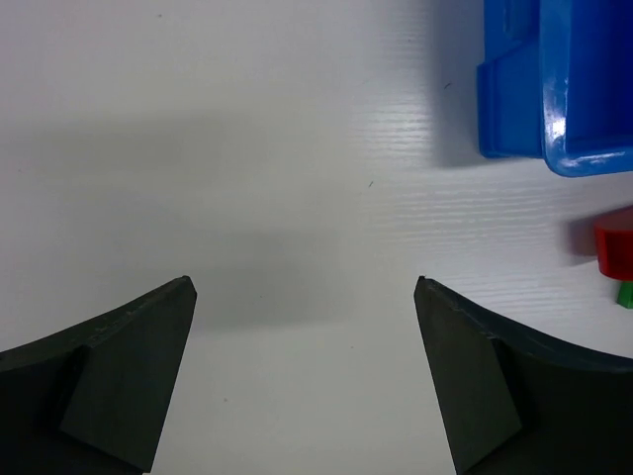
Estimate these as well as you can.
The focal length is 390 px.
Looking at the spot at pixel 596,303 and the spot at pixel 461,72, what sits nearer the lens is the spot at pixel 461,72.
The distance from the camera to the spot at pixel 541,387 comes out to 66 mm.
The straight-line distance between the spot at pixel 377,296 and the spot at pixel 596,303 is 152 mm.
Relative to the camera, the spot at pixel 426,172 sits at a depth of 242 mm.
